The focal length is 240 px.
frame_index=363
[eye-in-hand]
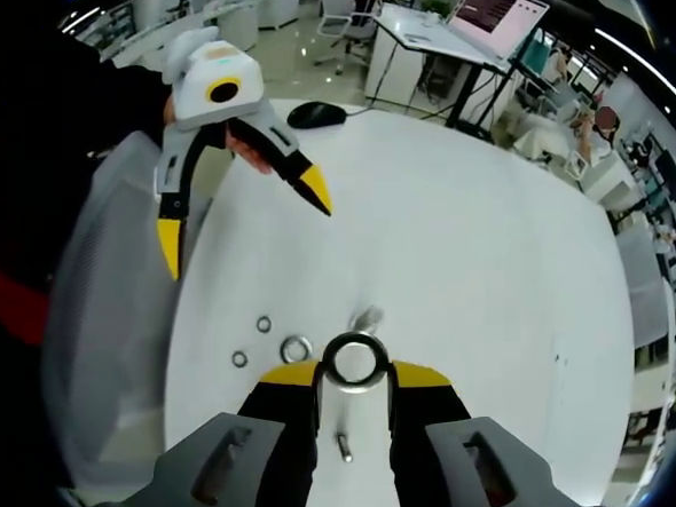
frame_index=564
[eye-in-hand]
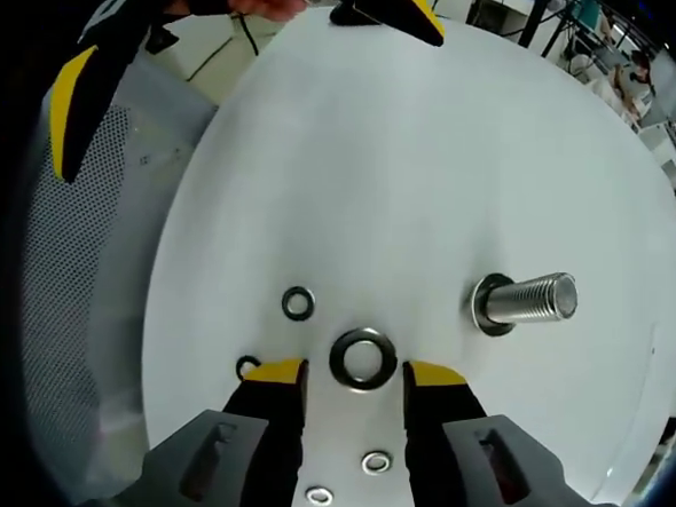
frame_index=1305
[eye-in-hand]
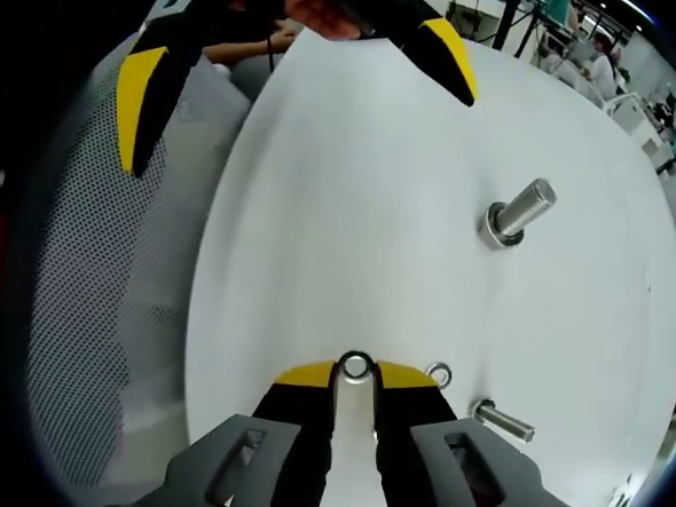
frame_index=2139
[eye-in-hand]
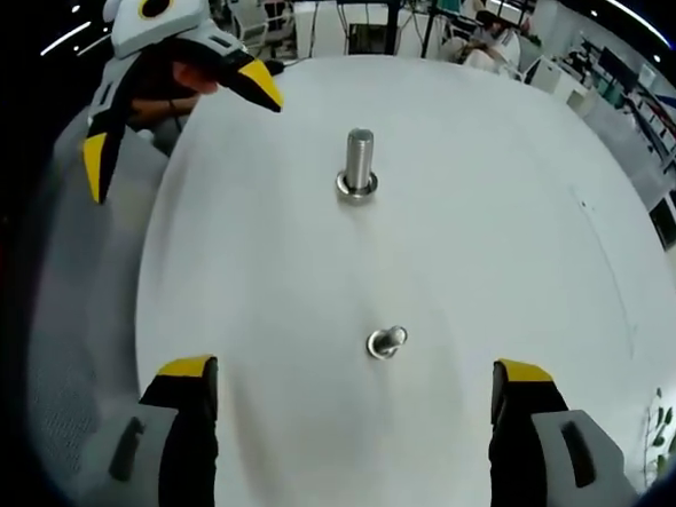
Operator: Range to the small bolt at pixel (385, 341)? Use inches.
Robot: Looks like 5.6in.
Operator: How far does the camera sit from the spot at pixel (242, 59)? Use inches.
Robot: About 5.0in.
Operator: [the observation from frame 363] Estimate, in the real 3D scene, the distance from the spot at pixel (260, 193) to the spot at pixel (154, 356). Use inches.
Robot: It's about 11.1in.
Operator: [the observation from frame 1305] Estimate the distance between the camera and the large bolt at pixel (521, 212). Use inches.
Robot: It's about 4.7in away.
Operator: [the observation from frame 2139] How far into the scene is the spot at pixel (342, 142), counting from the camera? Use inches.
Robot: Looks like 10.0in.
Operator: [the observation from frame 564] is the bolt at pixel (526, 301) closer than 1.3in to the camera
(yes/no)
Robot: no
